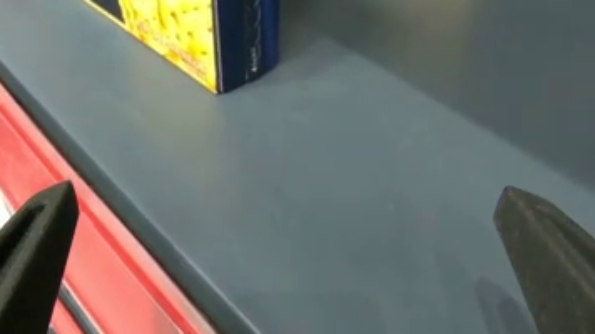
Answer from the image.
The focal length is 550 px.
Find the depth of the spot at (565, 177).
237 mm

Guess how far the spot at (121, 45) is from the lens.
283 mm

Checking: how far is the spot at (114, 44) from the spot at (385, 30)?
143 mm

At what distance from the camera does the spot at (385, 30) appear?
304 mm

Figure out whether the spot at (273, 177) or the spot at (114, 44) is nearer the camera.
the spot at (273, 177)

